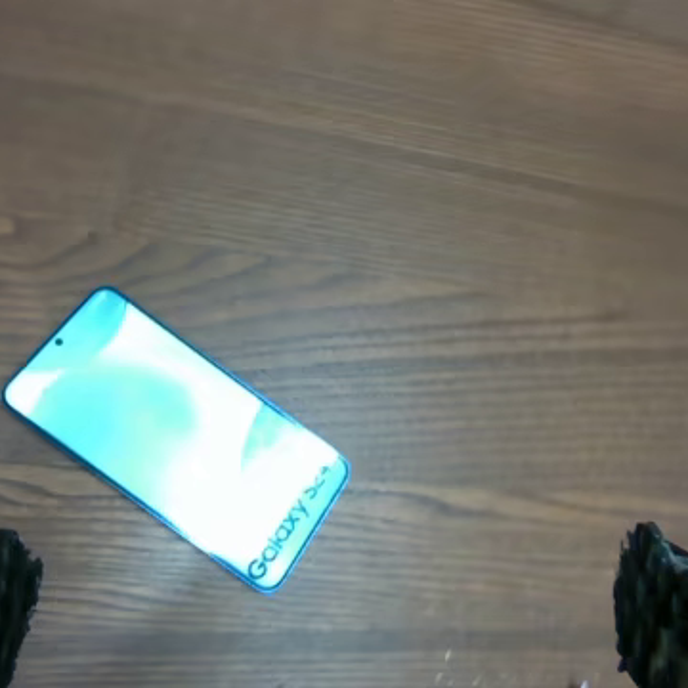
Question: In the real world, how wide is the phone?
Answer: From the image, the width of the phone is estimated at 2.9 in.

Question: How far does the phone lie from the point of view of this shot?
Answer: From the lens, the phone is about 11.6 in away.

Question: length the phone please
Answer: The overall length of the phone works out to 6.1 in.

